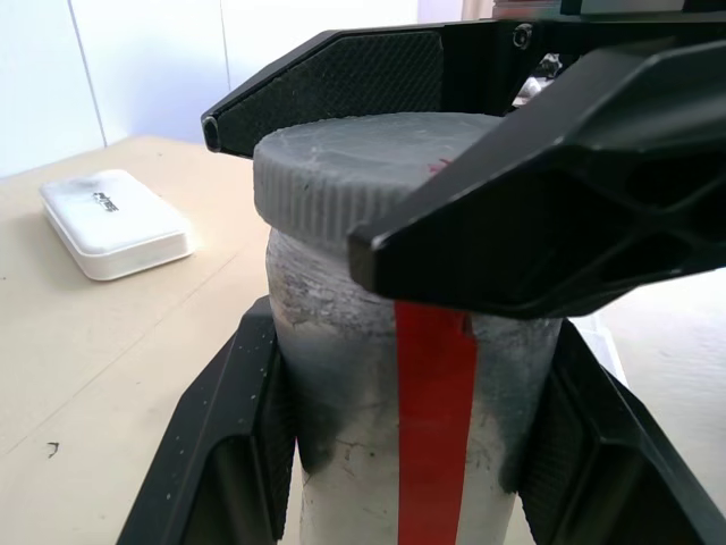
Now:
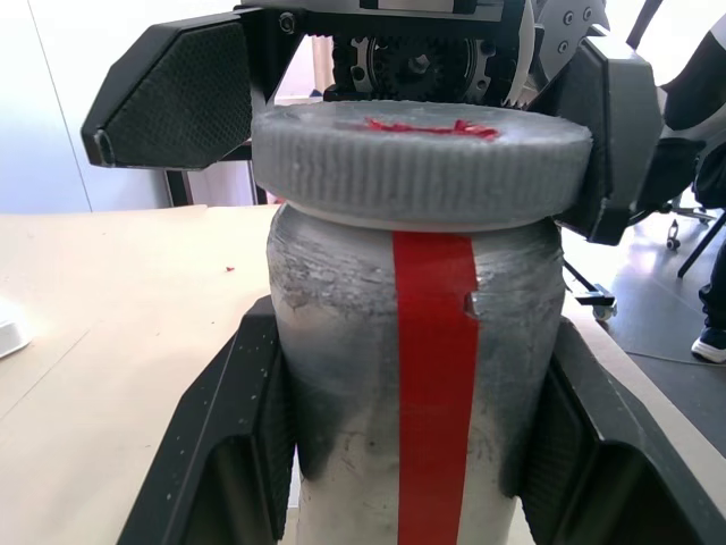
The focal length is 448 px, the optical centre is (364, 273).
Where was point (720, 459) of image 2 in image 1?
out of view
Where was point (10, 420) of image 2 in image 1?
[176, 316]
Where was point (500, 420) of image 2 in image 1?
on the gripper
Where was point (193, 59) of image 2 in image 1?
on the gripper
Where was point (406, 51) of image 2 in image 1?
out of view
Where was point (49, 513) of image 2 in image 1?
hidden
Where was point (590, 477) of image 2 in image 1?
on the gripper
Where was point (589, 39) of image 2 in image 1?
out of view
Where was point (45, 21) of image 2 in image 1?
out of view
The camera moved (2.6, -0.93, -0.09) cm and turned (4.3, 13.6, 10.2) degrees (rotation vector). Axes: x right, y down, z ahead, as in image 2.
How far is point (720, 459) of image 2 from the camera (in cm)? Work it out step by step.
Same point in image 1: out of view, so can't triangulate
Depth ≈ 22.8 cm
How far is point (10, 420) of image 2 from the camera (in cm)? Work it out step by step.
Same point in image 1: (176, 316)
Lens distortion: too large to triangulate
Depth ≈ 26.6 cm
